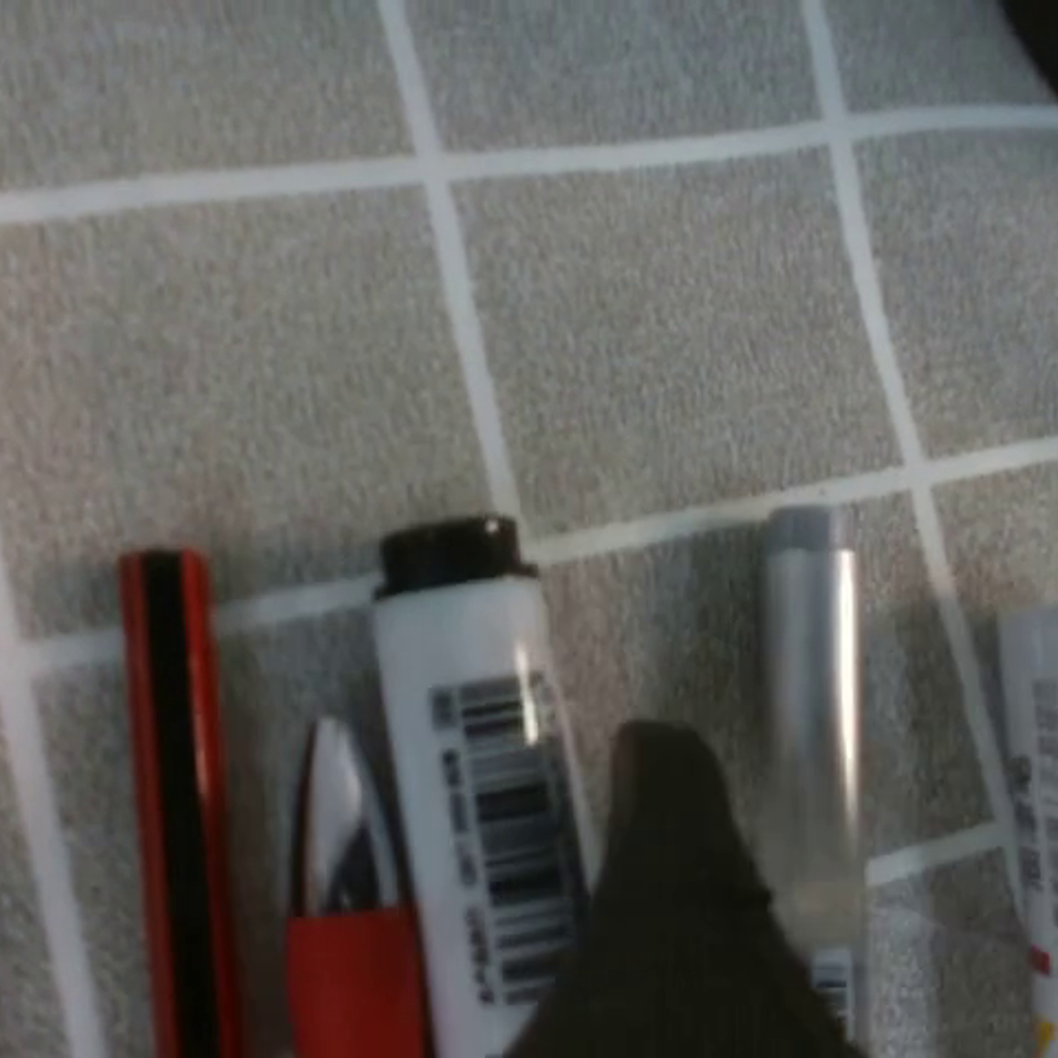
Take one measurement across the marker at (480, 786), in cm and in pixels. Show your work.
Real span ≈ 1.7 cm
Edges: (400, 799), (579, 772)
Span in pixels = √((579 − 400)² + (799 − 772)²) = 181 px
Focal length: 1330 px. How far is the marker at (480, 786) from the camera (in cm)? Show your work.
Distance from the camera = focal length × real span ÷ span in pixels = 1330 × 1.7 ÷ 181 = 12.5 cm
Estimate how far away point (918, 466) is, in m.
0.150
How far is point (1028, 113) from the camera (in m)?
0.162
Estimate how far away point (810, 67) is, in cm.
15.4
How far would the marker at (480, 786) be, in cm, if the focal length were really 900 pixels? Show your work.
Distance from the camera = focal length × real span ÷ span in pixels = 900 × 1.7 ÷ 181 = 8.5 cm
